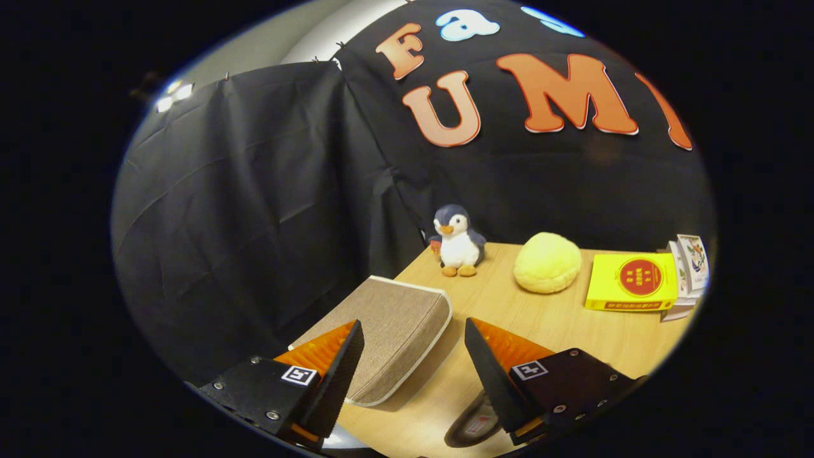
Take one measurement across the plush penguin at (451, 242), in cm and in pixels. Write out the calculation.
Actual span ~ 13.3 cm
Opposite edges: (437, 250), (476, 231)
Apparent span = sqrt((476 - 437)**2 + (250 - 231)**2) = 43 px
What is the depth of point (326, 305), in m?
0.821
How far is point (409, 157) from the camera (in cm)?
89.6
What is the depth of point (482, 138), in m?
0.602
